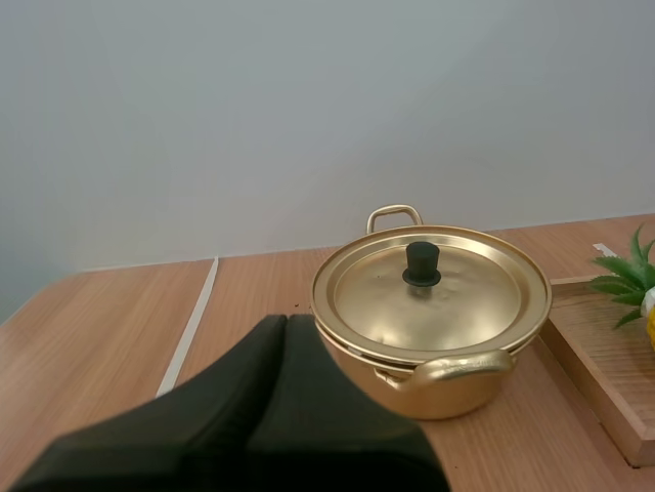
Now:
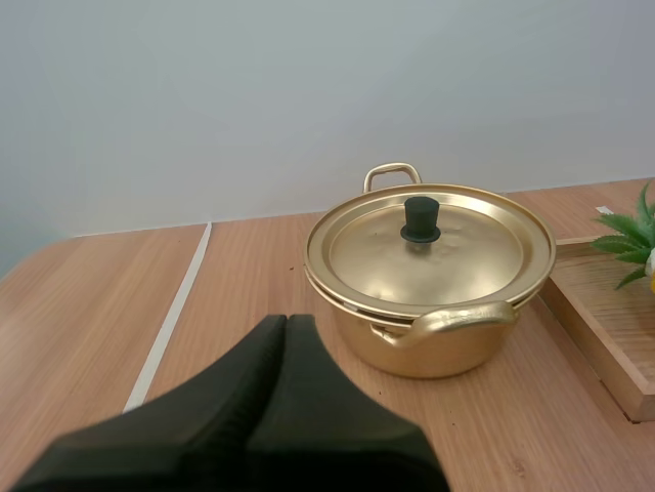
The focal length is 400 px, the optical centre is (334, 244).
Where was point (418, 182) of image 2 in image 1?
[419, 224]
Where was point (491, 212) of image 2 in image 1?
[490, 255]
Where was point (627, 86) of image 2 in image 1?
[618, 129]
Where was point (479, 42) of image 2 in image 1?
[476, 89]
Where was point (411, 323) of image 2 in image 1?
[414, 369]
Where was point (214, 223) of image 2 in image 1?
[221, 259]
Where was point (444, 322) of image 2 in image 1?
[445, 370]
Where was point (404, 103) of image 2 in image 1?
[405, 145]
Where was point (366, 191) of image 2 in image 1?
[369, 232]
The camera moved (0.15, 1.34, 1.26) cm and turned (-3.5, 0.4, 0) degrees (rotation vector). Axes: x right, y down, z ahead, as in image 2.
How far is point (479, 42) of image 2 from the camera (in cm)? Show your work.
In image 1: (476, 89)
Lens distortion: small
Corrected for the turn = (476, 89) rotated by (3.5, -0.4, 0) degrees = (477, 61)
Shift in y = 61 - 42 = 19 px
Pixels from centre = 61 - 244 = -183 px
Depth = (focal length × move down - pixels from centre × move ahead) / shift = (400 × 1.34 - (-183) × 1.26) / 19 = (536 - (-230.58)) / 19 = 766.58 / 19 = 40.3 cm
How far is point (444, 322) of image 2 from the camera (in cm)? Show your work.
In image 1: (445, 370)
Lens distortion: small
Corrected for the turn = (445, 370) rotated by (3.5, -0.4, 0) degrees = (440, 343)
Shift in y = 343 - 322 = 21 px
Pixels from centre = 343 - 244 = 99 px
Depth = (focal length × move down - pixels from centre × move ahead) / shift = (400 × 1.34 - 99 × 1.26) / 21 = (536 - 124.74) / 21 = 411.26 / 21 = 19.6 cm
